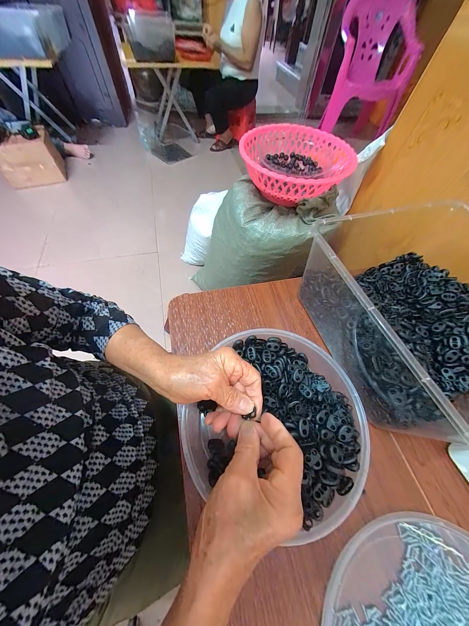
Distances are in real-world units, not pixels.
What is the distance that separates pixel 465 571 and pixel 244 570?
27.5cm

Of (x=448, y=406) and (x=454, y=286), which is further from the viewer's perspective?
(x=454, y=286)

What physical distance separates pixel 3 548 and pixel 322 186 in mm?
699

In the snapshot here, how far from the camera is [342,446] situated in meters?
0.237

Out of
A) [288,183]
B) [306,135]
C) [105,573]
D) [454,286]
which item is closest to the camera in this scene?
[105,573]

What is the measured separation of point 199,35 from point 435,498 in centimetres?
291.2

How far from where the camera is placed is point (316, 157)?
25.38 inches

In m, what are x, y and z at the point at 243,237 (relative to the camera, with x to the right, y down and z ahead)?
(0.026, -0.217, 0.589)

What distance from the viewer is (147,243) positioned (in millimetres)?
2050

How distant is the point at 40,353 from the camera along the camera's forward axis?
8.20 inches

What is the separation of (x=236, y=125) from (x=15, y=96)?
1.671 metres

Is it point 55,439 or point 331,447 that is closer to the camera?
point 55,439

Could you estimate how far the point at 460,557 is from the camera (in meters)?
0.224

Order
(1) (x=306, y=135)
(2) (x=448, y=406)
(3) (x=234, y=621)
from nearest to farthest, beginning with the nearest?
(2) (x=448, y=406) → (3) (x=234, y=621) → (1) (x=306, y=135)

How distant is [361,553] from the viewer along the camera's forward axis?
0.222 metres

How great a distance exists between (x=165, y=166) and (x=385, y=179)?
1836 mm

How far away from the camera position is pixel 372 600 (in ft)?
0.679

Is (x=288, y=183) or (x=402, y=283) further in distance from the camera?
(x=288, y=183)

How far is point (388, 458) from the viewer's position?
27.2 centimetres

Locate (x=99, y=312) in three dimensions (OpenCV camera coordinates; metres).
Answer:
(-0.193, -0.001, 0.289)

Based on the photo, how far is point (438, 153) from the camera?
421mm

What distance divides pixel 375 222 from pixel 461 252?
19.3 centimetres

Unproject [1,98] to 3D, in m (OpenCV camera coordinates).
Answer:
(-1.606, -1.478, 1.401)
